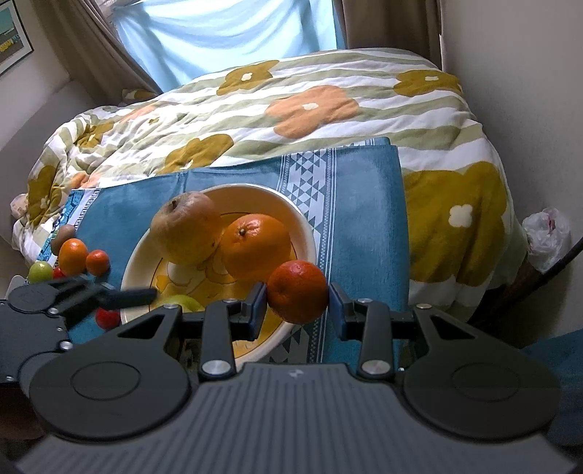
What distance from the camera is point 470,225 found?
417 mm

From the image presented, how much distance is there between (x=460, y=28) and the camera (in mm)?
711

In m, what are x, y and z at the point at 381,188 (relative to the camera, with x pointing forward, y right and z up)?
(0.271, 0.090, 0.038)

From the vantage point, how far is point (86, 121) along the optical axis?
1.10 metres

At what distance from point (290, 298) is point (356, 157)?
0.754ft

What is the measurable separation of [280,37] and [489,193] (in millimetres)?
1368

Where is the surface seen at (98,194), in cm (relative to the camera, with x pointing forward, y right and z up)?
(44.5, -39.7, 6.4)

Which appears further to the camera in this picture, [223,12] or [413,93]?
[223,12]

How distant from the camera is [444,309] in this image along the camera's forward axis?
43.9cm

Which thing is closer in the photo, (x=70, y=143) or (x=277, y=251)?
(x=277, y=251)

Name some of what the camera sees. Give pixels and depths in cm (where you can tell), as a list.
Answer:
- red tomato [108, 318]: 23.2 cm
- flowered duvet [292, 109]: 78.5 cm
- kiwi [64, 233]: 34.9 cm
- small green fruit [39, 272]
- small mandarin [97, 261]: 28.9 cm

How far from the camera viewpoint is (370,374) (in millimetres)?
56

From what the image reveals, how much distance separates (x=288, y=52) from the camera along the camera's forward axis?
132.7 cm

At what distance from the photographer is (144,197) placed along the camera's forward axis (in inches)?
14.95

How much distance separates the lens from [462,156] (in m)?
0.49

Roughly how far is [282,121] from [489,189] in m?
0.58

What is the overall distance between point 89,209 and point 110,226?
0.411ft

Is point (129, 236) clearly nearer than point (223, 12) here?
Yes
